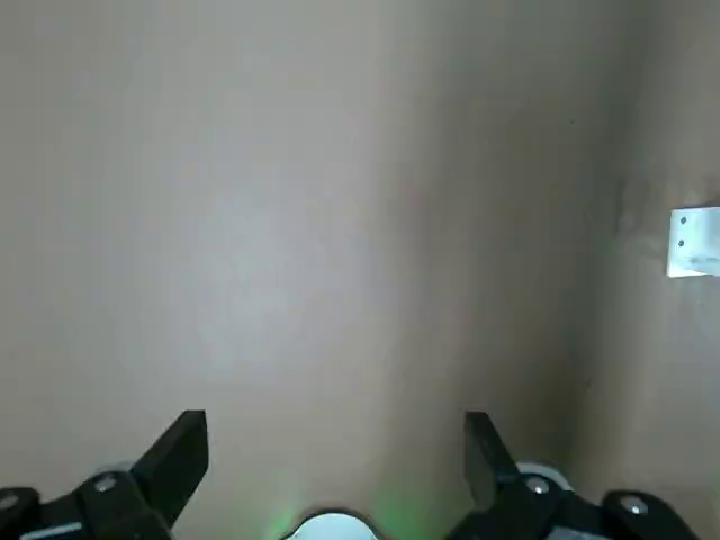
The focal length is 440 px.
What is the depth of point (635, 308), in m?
0.654
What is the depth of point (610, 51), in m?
0.574
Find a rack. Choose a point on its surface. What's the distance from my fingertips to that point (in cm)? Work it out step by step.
Where the fingertips would meet: pixel (339, 418), depth ~ 15.6 cm
Rack: pixel (695, 240), depth ~ 63.0 cm
Ahead = object depth - fingertip depth = 63.0 - 15.6 = 47.4 cm
Right of the fingertips ~ 49.4 cm
Down from the fingertips ~ -10.3 cm
Straight-line distance = sqrt(ahead**2 + right**2 + down**2) = sqrt(47.4**2 + 49.4**2 + (-10.3)**2) = 69.2 cm
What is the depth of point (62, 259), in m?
0.597
